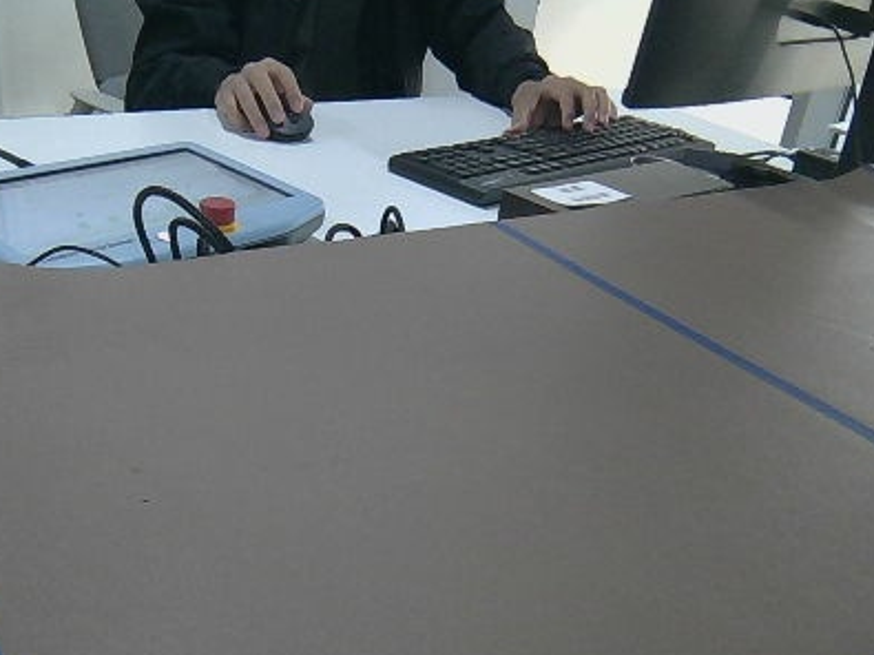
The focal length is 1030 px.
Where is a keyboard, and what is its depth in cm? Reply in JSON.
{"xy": [578, 156], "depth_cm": 107.6}
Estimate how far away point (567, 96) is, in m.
1.15
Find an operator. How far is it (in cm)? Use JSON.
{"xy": [337, 36], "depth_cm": 127.5}
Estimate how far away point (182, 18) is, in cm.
118.9
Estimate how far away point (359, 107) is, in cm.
125.6
